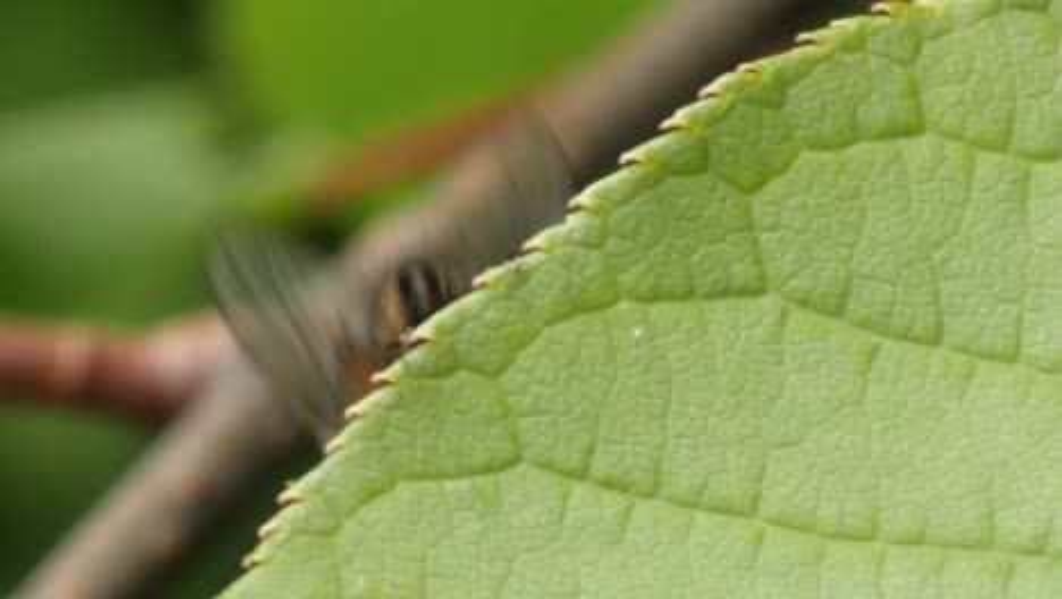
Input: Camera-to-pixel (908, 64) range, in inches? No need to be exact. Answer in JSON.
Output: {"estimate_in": 5}
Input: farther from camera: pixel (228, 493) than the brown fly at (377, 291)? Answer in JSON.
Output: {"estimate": true}
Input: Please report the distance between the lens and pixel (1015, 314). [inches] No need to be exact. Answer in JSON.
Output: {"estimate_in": 5}
